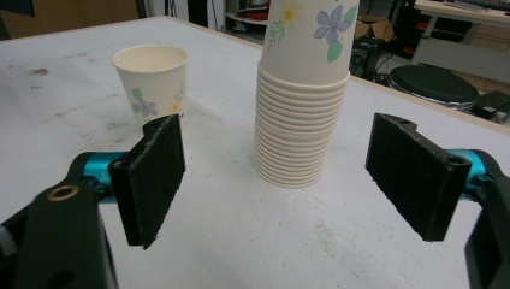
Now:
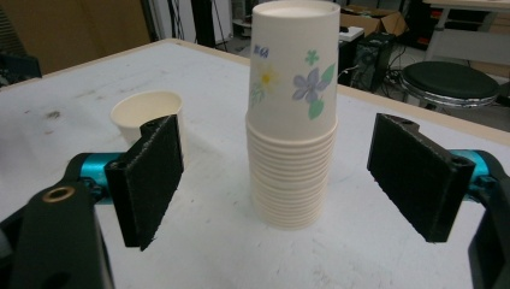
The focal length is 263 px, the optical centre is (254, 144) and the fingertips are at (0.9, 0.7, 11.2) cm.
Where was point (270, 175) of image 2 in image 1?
[278, 123]
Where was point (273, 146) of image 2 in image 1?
[287, 90]
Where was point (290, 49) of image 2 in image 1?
out of view
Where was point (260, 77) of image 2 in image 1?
[282, 14]
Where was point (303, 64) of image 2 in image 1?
[329, 0]
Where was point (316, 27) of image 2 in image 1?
out of view
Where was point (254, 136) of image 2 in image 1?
[267, 81]
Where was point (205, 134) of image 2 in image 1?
[203, 100]
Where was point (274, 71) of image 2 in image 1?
[298, 5]
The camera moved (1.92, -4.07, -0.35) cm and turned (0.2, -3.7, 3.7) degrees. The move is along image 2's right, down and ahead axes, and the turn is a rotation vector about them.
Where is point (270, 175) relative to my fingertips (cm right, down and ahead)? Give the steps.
Match in image 1: (278, 123)
Lens distortion: small
Without the rotation = (278, 123) rotated by (-0.2, 3.7, -3.7) degrees = (294, 122)
Disparity in y = 122 − 175 = -53 px
Pixels from centre = 122 − 144 = -22 px
Depth = (focal length × move down − pixels from centre × move ahead) ÷ disparity = (263 × (-4.07) − (-22) × (-0.35)) ÷ (-53) = (-1070.41 − 7.7) ÷ (-53) = -1078.11 ÷ (-53) = 20.3 cm
Right of the camera = (x − centre x) × depth ÷ focal length = (270 − 254) × 20.3 ÷ 263 = 1.2 cm
Down from the camera = (y − centre y) × depth ÷ focal length = (175 − 144) × 20.3 ÷ 263 = 2.4 cm
Offset = (right, down, depth) − fingertips = (1.2, 2.4, 20.3) − (0.9, 0.7, 11.2) = (0.3, 1.7, 9.1) cm
Would the fingertips close on that exact spot? no
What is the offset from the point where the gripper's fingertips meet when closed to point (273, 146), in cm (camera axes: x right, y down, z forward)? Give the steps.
Match in image 1: (287, 90)
Lens distortion: small
Without the rotation = (287, 90) rotated by (-0.2, 3.7, -3.7) degrees = (301, 88)
Disparity in y = 88 − 146 = -58 px
Pixels from centre = 88 − 144 = -56 px
Depth = (focal length × move down − pixels from centre × move ahead) ÷ disparity = (263 × (-4.07) − (-56) × (-0.35)) ÷ (-58) = (-1070.41 − 19.6) ÷ (-58) = -1090.01 ÷ (-58) = 18.8 cm
Right of the camera = (x − centre x) × depth ÷ focal length = (273 − 254) × 18.8 ÷ 263 = 1.4 cm
Down from the camera = (y − centre y) × depth ÷ focal length = (146 − 144) × 18.8 ÷ 263 = 0.1 cm
Offset = (right, down, depth) − fingertips = (1.4, 0.1, 18.8) − (0.9, 0.7, 11.2) = (0.5, -0.6, 7.6) cm
Would the fingertips close on that exact spot? no
